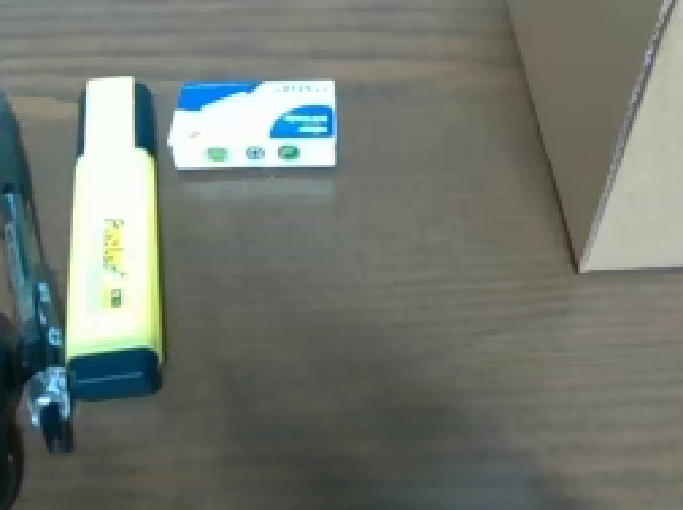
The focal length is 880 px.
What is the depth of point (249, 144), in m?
0.277
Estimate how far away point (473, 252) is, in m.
0.264
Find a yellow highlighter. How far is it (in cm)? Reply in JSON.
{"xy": [112, 249], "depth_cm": 24.9}
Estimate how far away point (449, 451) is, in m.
0.225
